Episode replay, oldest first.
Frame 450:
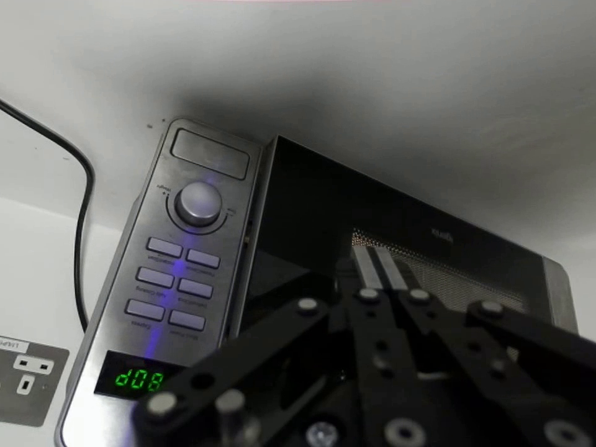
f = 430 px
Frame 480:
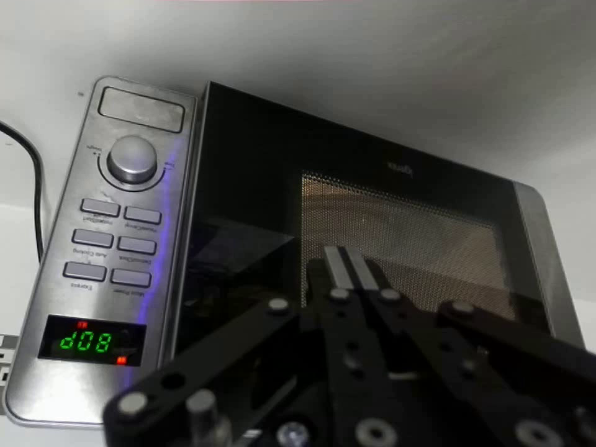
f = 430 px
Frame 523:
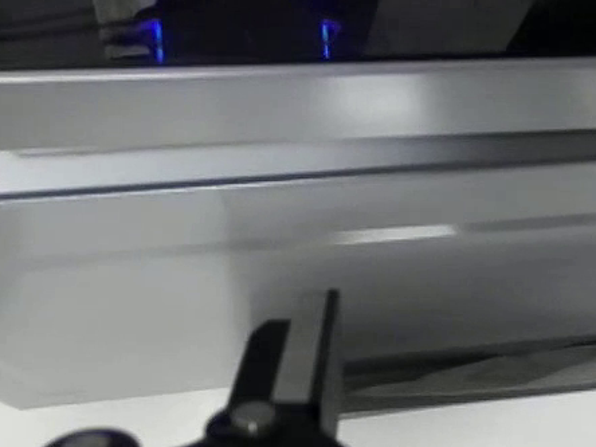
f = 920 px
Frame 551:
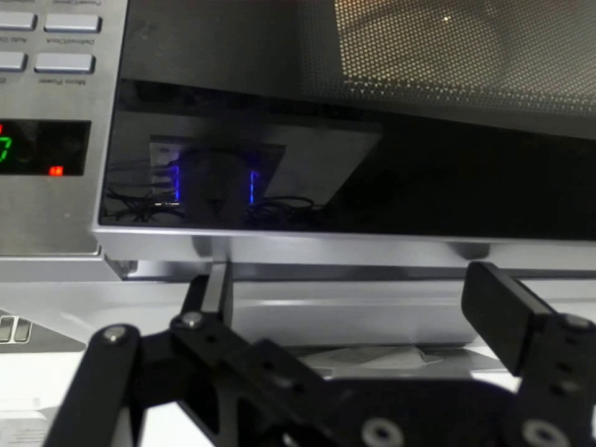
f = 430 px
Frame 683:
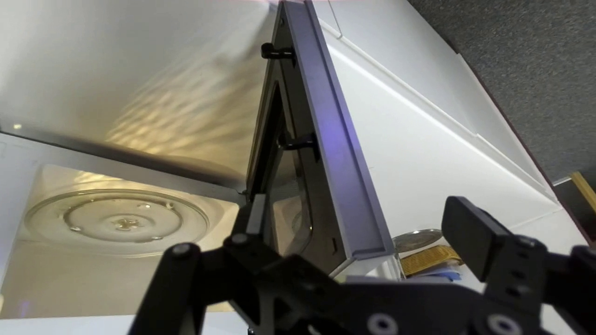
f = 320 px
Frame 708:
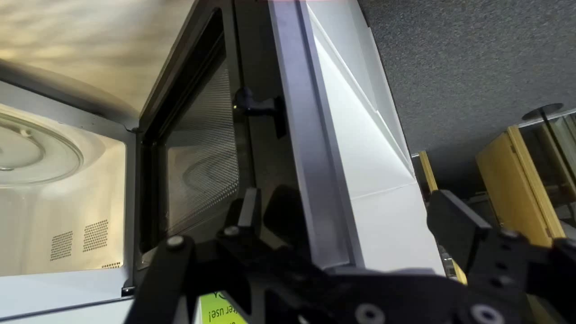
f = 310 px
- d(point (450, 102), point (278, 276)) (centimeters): 306.4
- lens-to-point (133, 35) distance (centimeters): 32.0
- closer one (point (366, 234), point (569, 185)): point (366, 234)
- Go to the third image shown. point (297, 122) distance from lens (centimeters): 16.4
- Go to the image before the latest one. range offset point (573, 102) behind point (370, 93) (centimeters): 173.4
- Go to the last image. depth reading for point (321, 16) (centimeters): 45.9
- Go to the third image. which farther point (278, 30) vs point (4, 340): point (4, 340)
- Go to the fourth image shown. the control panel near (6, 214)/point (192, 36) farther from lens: point (192, 36)
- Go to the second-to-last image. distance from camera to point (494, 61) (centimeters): 172.3
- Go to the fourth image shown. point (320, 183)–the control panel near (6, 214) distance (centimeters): 11.1
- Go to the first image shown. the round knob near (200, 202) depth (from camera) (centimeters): 29.9
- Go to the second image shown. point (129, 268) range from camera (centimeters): 25.8
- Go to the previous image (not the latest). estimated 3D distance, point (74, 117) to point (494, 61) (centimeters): 196.8
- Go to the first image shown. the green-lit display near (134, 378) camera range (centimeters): 25.0
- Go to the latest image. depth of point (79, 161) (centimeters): 45.2
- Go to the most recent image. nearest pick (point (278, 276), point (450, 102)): point (278, 276)
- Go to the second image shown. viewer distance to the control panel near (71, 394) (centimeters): 21.9
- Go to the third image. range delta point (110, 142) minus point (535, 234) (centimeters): -6.4
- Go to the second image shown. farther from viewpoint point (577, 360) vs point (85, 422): point (85, 422)
